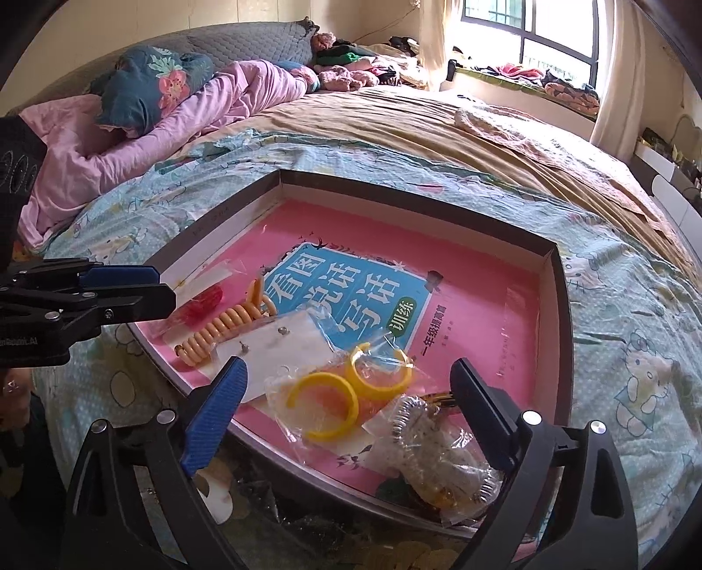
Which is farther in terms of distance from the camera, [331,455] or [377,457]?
[331,455]

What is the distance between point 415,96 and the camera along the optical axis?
1046mm

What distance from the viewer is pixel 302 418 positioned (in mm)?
131

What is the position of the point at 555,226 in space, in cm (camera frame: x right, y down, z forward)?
(26.5, -8.0, 26.4)

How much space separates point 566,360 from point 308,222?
0.25 meters

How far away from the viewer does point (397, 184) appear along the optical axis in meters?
0.34

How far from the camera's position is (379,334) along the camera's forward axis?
0.571 ft

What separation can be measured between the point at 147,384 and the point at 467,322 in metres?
0.23

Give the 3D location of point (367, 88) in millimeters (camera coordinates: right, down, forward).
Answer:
(110, -1131, 1216)

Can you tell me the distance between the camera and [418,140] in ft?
1.58

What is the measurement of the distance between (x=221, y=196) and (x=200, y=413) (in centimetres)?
33.5

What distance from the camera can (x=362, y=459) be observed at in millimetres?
121

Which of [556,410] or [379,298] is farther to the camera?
[379,298]

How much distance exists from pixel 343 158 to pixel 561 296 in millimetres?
374

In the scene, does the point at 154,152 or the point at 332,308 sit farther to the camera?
the point at 154,152

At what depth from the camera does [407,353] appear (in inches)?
6.48

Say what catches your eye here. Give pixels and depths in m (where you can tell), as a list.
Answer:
- clear packet (443, 456)
- blue label (351, 294): 0.196 m

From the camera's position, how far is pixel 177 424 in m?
0.06
